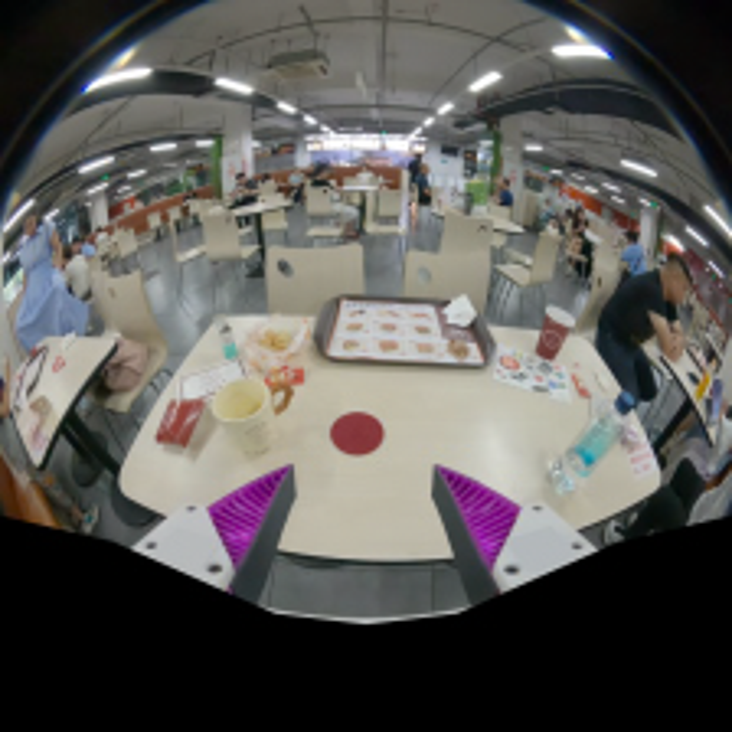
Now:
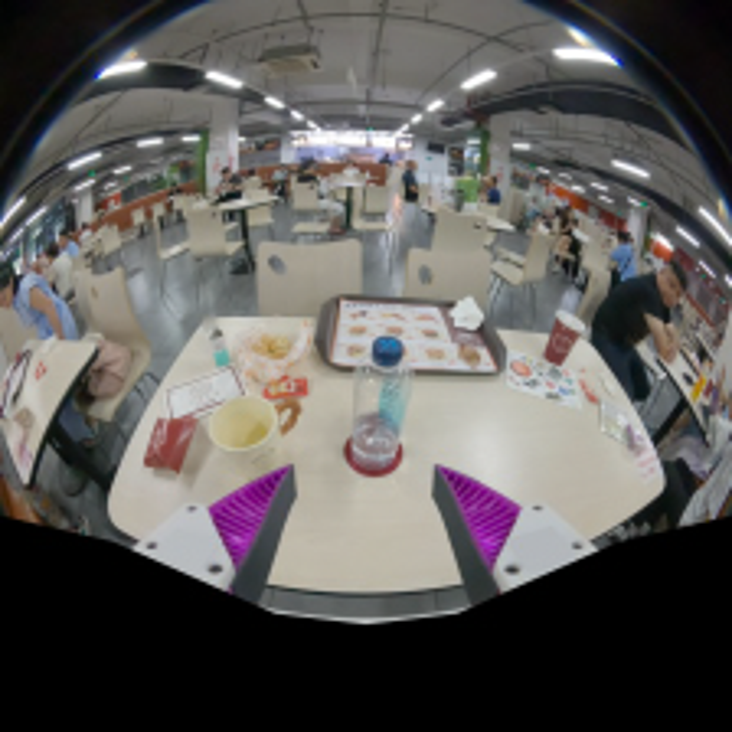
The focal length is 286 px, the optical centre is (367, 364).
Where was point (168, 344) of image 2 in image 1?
[184, 344]
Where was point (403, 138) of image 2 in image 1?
[417, 142]
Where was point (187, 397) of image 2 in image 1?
[198, 383]
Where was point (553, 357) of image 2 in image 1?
[544, 352]
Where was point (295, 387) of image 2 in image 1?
[293, 375]
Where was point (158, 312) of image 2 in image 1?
[175, 313]
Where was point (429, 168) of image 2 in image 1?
[444, 171]
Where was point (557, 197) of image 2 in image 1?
[570, 199]
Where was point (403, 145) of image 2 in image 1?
[417, 148]
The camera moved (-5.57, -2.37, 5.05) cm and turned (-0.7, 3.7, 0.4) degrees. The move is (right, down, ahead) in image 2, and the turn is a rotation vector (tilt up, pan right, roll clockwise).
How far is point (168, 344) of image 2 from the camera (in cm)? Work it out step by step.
Same point in image 1: (184, 344)
Lens distortion: too large to triangulate
Depth by eye ≈ 186.6 cm
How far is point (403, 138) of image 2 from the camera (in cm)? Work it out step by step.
Same point in image 1: (417, 142)
Lens distortion: too large to triangulate
Depth by eye ≈ 549.9 cm
